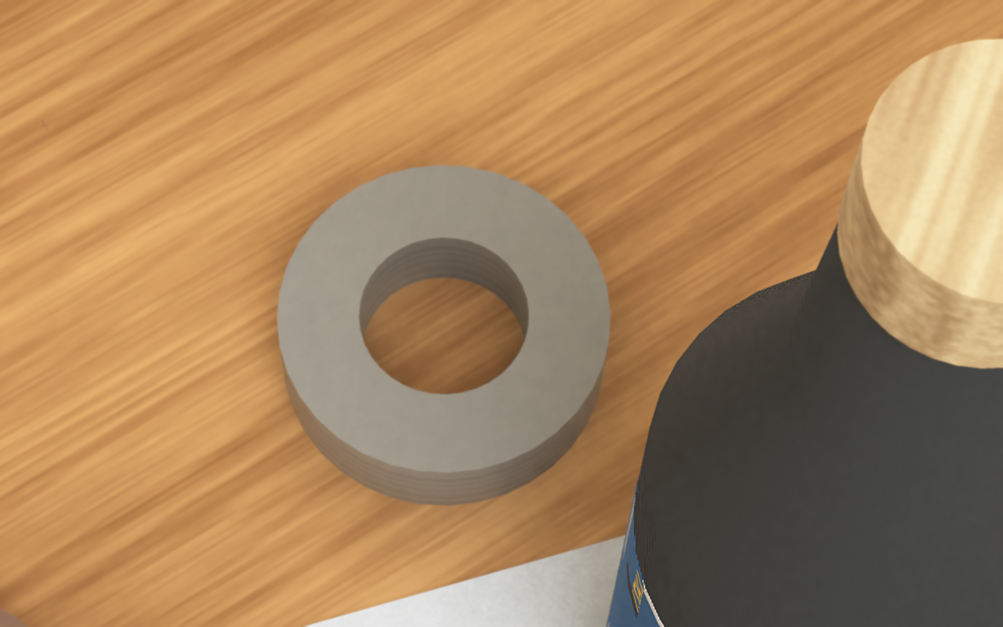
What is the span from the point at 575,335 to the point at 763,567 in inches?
6.35

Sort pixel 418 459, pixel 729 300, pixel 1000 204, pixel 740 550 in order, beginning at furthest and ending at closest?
pixel 729 300 → pixel 418 459 → pixel 740 550 → pixel 1000 204

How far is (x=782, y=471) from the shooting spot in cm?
31.5

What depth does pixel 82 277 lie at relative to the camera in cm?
50.7

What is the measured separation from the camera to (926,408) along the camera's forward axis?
28.4 cm

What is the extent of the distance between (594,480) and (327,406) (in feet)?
0.179

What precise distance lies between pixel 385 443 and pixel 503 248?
45 millimetres

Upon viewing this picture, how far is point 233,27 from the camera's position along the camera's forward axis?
529mm

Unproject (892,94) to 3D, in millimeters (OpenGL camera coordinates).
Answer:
(40, 22, -265)

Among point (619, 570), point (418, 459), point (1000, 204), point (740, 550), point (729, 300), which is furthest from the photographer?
point (729, 300)

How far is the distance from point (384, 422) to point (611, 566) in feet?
0.168

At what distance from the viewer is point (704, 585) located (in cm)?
33.7

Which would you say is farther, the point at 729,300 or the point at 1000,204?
the point at 729,300

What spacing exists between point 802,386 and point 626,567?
0.085m

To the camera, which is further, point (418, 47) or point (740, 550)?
point (418, 47)

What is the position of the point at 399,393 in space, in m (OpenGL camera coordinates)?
(-0.019, -0.015, -0.478)

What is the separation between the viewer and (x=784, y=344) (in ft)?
1.026

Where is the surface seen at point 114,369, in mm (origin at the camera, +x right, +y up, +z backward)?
(-75, -11, -499)

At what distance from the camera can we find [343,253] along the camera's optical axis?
48.9cm

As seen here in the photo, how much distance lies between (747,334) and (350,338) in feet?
0.543

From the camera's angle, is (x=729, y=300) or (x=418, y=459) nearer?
(x=418, y=459)

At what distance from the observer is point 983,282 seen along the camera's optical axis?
0.257 m

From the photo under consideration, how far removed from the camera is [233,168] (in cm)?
51.7
